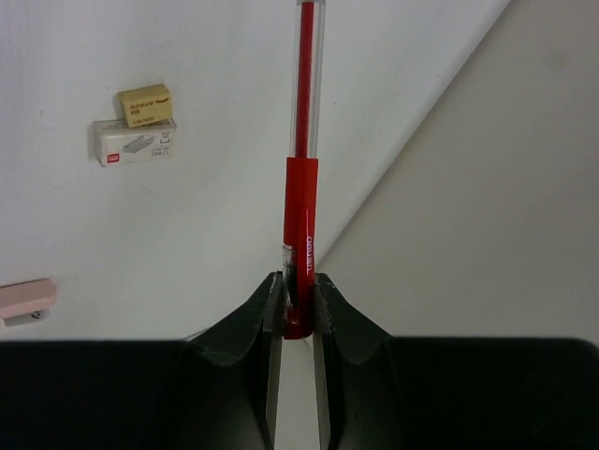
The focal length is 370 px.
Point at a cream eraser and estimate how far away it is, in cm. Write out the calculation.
Pixel: (145, 101)
Opposite edges: (121, 111), (171, 101)
Span in pixels = sqrt((171 - 121)^2 + (111 - 101)^2) = 51 px
True span: about 3.4 cm
Depth = focal length * true span / span in pixels = 370 * 3.4 / 51 = 24.7 cm
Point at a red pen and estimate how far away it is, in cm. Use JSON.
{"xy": [304, 160], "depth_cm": 11.8}
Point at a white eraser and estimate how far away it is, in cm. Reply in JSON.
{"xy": [134, 142], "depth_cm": 26.5}
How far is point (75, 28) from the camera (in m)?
0.202
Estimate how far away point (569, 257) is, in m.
0.450
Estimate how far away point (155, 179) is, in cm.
32.6
